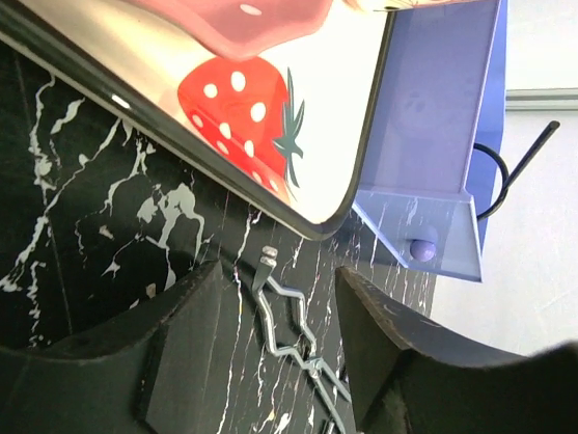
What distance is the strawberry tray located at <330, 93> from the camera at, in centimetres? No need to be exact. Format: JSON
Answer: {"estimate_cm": 21}
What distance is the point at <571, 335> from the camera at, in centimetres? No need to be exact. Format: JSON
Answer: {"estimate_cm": 60}
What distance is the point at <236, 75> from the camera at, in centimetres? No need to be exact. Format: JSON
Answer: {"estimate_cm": 14}
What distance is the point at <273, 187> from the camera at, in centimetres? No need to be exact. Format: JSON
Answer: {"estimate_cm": 16}
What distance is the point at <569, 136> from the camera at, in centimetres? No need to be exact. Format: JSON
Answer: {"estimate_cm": 64}
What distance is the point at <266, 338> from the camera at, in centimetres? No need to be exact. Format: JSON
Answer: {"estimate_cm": 19}
